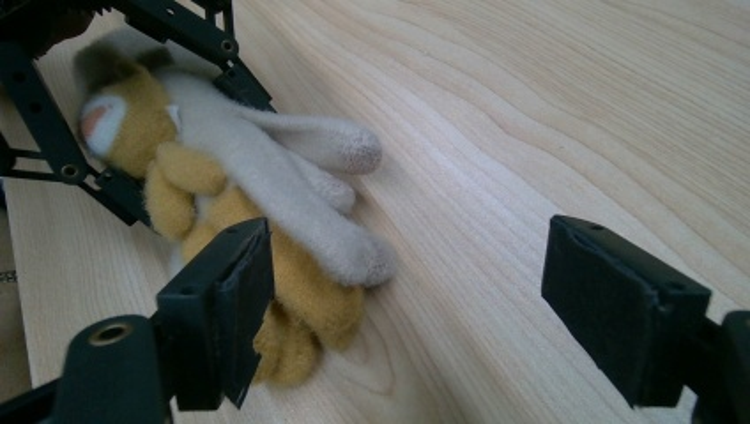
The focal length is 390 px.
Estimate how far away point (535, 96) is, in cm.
18.9
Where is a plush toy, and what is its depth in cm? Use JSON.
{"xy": [227, 159], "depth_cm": 14.2}
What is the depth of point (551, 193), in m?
0.162
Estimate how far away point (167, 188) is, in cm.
14.3
